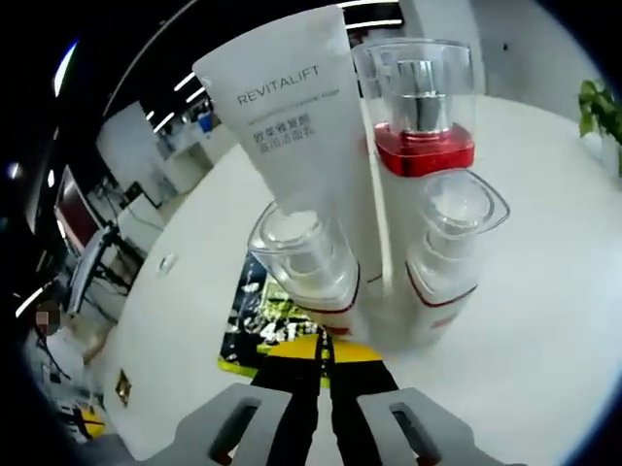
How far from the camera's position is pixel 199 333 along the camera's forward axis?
193 millimetres

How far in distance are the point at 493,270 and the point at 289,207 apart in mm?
180

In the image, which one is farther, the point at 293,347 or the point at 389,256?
the point at 389,256

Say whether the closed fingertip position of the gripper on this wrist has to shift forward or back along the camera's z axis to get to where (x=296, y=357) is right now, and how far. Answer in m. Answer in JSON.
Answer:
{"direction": "back", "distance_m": 0.044}

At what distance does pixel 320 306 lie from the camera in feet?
0.269

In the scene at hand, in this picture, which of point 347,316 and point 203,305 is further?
point 203,305

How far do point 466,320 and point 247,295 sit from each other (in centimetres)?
20.7

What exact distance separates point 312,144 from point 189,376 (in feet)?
0.828

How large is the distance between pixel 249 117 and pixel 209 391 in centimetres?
22.8

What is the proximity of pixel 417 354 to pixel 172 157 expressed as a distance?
143.08 inches

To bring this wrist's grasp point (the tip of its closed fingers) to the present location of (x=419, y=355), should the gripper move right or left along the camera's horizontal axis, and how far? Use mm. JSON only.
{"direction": "right", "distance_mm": 59}

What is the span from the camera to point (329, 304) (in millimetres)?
80

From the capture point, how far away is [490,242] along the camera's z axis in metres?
0.156

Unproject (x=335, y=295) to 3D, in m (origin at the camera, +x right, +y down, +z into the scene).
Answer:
(0.005, 0.021, 0.078)

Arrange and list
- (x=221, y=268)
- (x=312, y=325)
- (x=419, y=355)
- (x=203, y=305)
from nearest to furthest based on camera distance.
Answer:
(x=419, y=355), (x=312, y=325), (x=203, y=305), (x=221, y=268)

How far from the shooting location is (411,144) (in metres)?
0.061

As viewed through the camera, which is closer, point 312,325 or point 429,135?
point 429,135

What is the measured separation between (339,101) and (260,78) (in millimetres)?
29

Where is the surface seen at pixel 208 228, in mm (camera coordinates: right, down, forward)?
(-213, -26, 338)

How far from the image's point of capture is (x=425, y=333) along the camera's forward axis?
103 millimetres

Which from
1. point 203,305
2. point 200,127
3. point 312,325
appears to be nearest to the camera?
point 312,325

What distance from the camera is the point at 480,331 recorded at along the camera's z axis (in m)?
0.114

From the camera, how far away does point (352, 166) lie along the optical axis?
8.1 centimetres

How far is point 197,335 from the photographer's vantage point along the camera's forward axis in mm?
191

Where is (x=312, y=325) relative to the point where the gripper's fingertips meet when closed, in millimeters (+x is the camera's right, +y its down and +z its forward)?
(-21, 13, 33)

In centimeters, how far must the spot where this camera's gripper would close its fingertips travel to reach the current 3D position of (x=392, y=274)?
6.4

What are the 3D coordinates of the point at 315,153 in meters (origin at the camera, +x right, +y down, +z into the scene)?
(-0.003, -0.034, 0.073)
